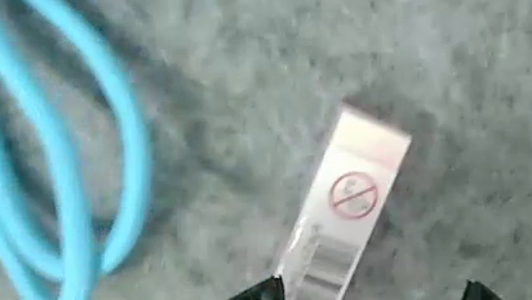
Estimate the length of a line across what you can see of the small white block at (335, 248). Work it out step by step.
True span ≈ 1.9 cm
Edge pixels: (293, 230), (359, 258)
Apparent span = √((359 - 293)² + (258 - 230)²) = 72 px
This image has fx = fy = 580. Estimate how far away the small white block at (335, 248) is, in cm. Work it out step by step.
Depth = focal length · true span / apparent span = 580 · 1.9 / 72 = 15.3 cm
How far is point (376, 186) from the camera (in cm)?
14.6
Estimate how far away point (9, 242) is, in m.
0.145
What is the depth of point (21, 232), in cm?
14.2
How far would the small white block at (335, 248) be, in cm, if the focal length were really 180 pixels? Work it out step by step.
Depth = focal length · true span / apparent span = 180 · 1.9 / 72 = 4.8 cm
